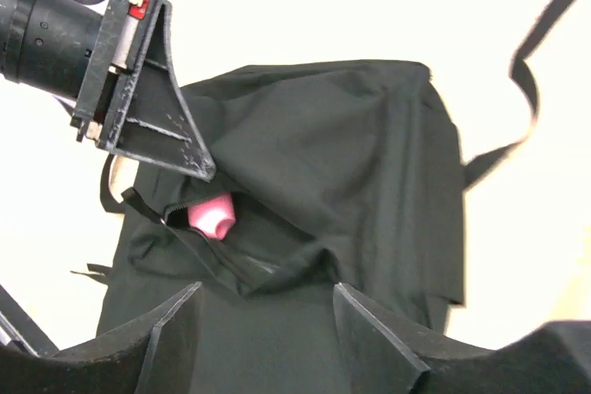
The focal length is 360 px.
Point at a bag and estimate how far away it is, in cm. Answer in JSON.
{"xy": [332, 139], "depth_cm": 29.9}
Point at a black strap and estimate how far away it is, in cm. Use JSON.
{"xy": [479, 166], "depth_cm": 37.1}
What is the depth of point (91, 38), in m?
0.20
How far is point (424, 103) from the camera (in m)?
0.31
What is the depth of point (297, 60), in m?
0.51
